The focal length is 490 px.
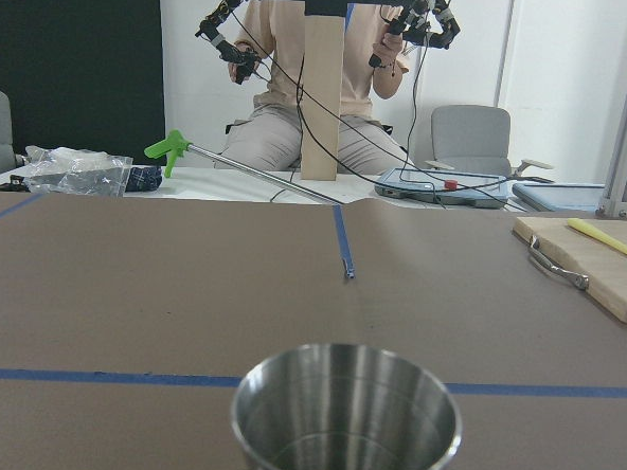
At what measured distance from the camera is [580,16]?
2414 millimetres

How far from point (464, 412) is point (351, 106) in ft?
4.90

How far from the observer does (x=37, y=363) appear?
308mm

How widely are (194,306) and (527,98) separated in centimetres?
257.9

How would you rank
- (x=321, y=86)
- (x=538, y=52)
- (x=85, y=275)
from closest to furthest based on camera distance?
(x=85, y=275), (x=321, y=86), (x=538, y=52)

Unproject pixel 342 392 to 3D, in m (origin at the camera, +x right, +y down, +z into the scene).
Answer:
(0.008, 0.043, 0.135)

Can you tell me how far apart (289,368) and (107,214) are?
53.5cm

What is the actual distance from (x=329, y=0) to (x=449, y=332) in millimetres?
996

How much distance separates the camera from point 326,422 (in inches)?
5.37

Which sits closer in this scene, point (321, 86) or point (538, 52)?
point (321, 86)

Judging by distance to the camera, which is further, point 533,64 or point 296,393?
point 533,64

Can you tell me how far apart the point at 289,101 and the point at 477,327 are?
1.39 m

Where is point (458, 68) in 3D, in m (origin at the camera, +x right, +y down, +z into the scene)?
(0.728, -0.840, 2.471)

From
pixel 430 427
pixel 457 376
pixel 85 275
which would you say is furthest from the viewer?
pixel 85 275

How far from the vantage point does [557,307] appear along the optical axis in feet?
1.35

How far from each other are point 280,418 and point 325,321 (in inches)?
9.73

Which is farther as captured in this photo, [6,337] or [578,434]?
[6,337]

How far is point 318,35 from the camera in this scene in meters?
1.17

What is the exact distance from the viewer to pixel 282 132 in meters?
1.56

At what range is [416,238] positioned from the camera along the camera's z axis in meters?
0.56

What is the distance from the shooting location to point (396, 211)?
0.66 meters

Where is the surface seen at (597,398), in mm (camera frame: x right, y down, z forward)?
(172, 99, 298)

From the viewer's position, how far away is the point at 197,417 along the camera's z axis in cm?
26.9
